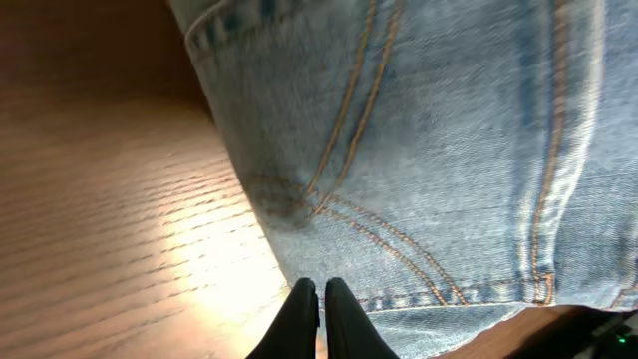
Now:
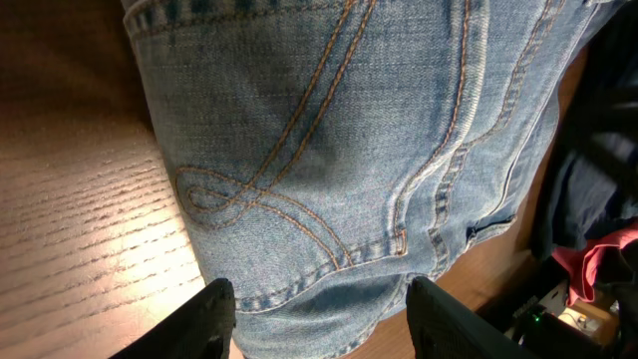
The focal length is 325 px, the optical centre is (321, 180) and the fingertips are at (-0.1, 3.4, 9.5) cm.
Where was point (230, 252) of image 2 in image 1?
[304, 254]
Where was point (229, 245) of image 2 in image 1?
[303, 247]
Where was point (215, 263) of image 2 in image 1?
[293, 264]
